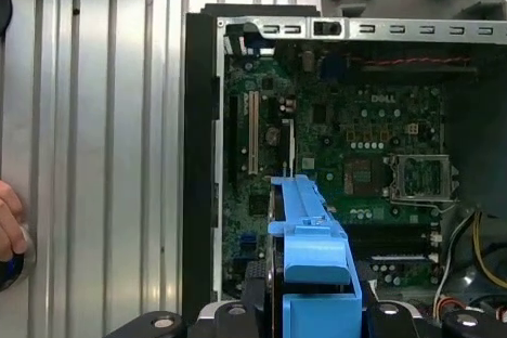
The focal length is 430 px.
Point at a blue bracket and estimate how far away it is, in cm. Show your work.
Location: (321, 323)
Opposite edges: (284, 277), (354, 269)
Size in pixels = √((354 - 284)² + (277 - 269)²) = 70 px
Actual size ≈ 2.0 cm
Distance = focal length · actual size / size in pixels = 430 · 2.0 / 70 = 12.3 cm
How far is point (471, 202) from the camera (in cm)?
41.0
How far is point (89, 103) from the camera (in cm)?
47.0
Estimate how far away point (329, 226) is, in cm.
14.2
